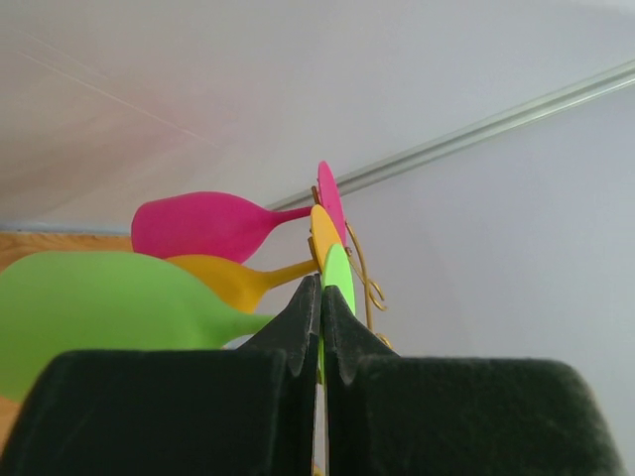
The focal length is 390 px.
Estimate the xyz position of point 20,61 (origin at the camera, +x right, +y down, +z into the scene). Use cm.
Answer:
(-16.3, -9.7, 20.6)

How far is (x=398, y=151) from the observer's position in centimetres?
66.3

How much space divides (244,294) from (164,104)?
159 millimetres

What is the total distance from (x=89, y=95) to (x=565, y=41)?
0.489 meters

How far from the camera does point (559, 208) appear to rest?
63.6 centimetres

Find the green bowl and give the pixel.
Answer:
(98,317)

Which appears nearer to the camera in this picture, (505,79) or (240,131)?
(240,131)

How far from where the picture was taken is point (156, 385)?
3.2cm

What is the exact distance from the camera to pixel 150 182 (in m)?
0.432

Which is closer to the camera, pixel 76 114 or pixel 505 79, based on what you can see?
pixel 76 114

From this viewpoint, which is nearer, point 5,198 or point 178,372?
point 178,372

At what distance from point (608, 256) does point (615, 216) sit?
0.065m

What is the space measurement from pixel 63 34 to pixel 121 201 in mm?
283

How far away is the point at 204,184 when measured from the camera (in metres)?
0.501

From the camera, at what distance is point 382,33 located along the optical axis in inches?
11.78

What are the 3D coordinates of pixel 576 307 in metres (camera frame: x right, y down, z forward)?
(0.416, 0.109, 0.629)

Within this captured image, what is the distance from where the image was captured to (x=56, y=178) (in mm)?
347

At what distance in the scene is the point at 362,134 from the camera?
20.52 inches
